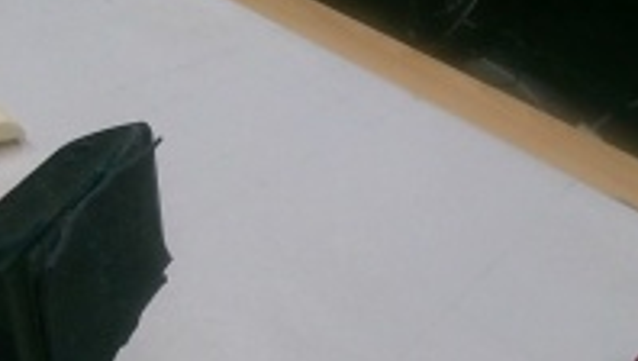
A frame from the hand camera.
How far from the camera would you say the point at column 40, row 4 is?
=> ~50.2 cm.
Is it the case that the point at column 497, row 165 is closer to the camera than the point at column 37, row 230?
=> No.
Say which is nearer to the lens: the point at column 542, row 66 or the point at column 314, row 127.
=> The point at column 314, row 127.
Relative to the camera, is the point at column 404, row 172 nearer than the point at column 214, row 69?
=> Yes.
